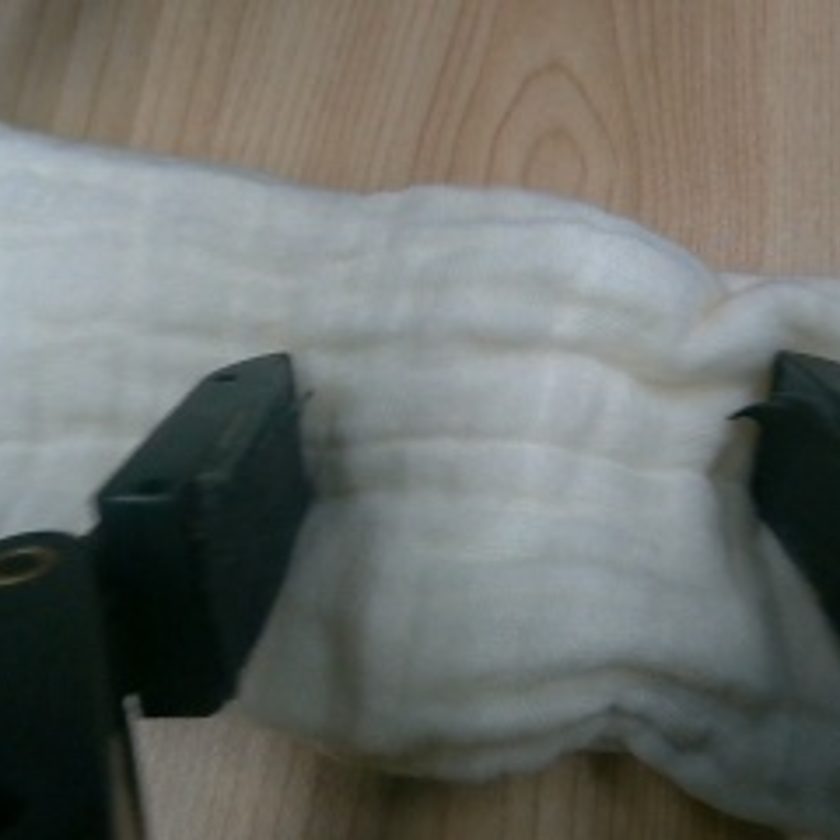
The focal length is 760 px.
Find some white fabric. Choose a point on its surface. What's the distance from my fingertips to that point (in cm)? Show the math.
Where the fingertips would meet: at (547, 434), depth ≈ 11.2 cm
White fabric: at (1, 281), depth ≈ 9.8 cm
Ahead = object depth - fingertip depth = 9.8 - 11.2 = -1.4 cm
Right of the fingertips ≈ -7.2 cm
Down from the fingertips ≈ -2.0 cm
Total distance = sqrt(ahead^2 + right^2 + down^2) = sqrt((-1.4)^2 + (-7.2)^2 + (-2.0)^2) = 7.6 cm
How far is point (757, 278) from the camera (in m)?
0.117
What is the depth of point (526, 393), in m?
0.093
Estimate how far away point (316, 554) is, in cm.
8.9
